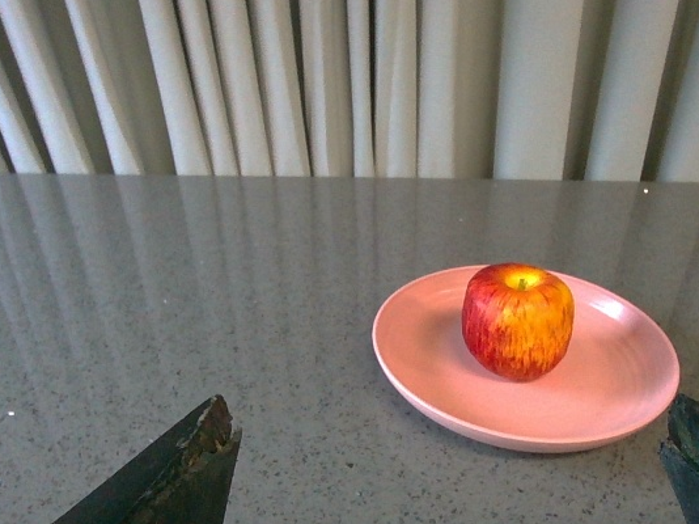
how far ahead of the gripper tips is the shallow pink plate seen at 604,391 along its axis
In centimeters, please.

17.7cm

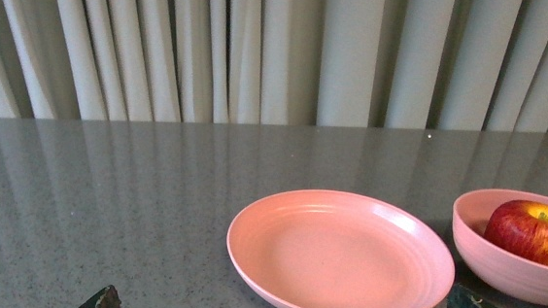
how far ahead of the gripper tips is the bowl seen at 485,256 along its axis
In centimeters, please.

16.3cm

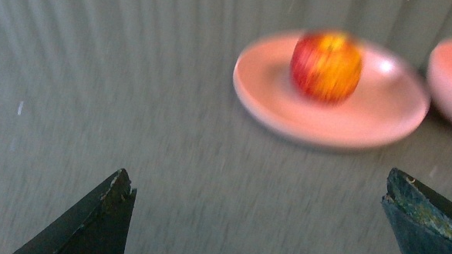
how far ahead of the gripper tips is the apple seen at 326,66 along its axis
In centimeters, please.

18.9cm

